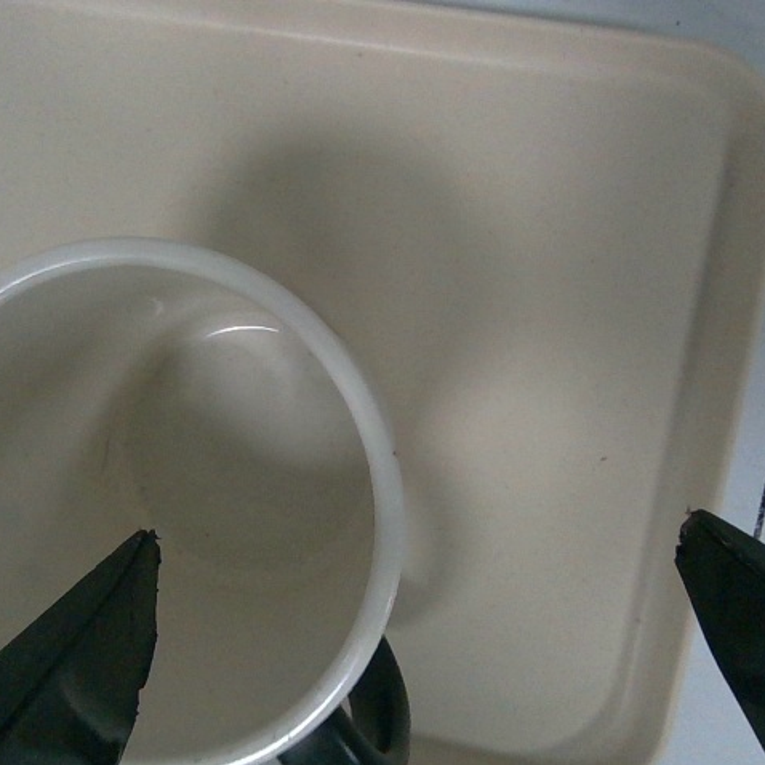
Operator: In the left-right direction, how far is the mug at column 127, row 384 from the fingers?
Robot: 72 mm to the left
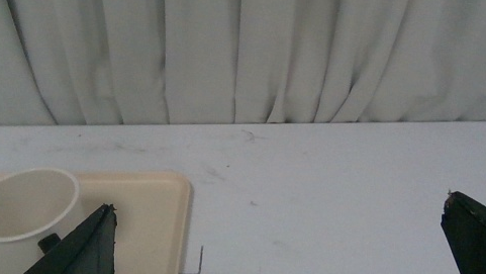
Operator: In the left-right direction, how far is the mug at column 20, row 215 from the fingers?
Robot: 220 mm to the left
